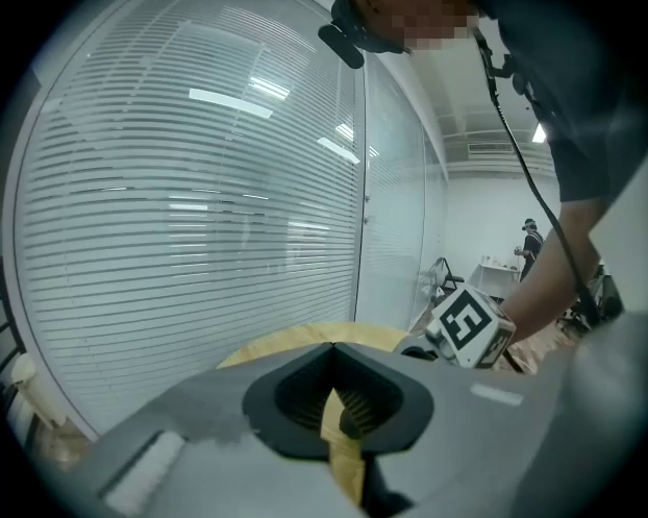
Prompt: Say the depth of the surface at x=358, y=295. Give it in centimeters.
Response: 70.2 centimeters

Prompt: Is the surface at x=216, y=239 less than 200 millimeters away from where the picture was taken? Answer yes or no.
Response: no

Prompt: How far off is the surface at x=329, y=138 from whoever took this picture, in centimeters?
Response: 49.6 centimeters

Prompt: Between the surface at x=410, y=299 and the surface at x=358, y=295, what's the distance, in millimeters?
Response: 969 millimeters

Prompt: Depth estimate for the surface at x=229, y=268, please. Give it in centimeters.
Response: 33.7 centimeters

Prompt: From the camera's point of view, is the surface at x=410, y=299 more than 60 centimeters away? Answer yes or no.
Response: yes

